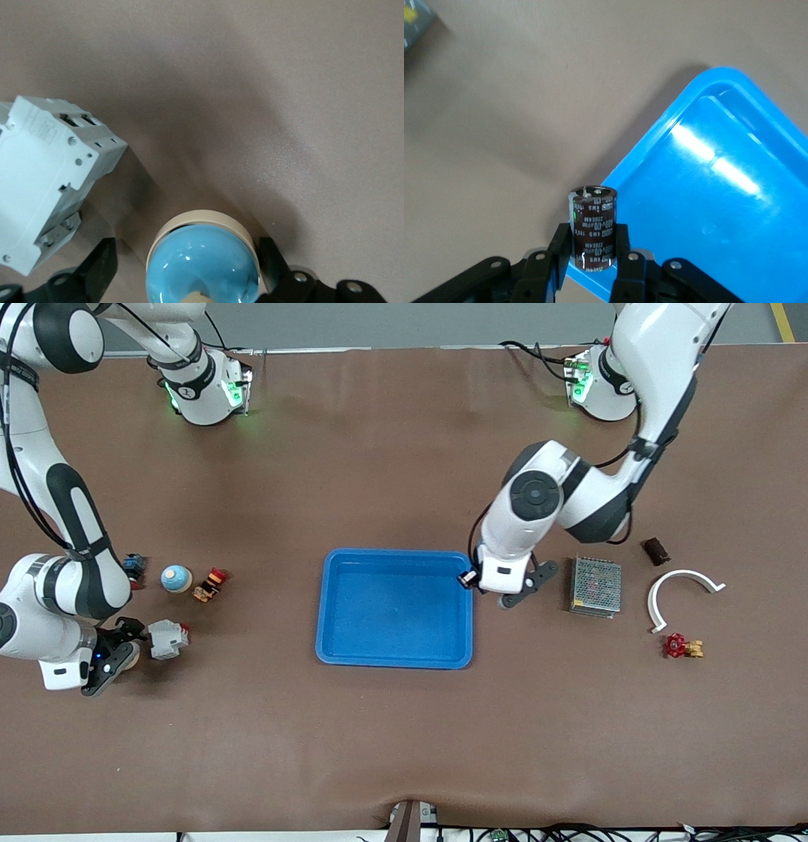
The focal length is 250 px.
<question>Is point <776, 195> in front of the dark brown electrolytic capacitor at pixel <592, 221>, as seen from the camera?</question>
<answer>No.</answer>
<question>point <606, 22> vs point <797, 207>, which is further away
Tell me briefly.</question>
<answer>Of point <606, 22> and point <797, 207>, the more remote from the camera is point <797, 207>.</answer>
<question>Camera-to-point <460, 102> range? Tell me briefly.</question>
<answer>Along the camera's viewing axis, point <460, 102> is 24 centimeters out.</answer>
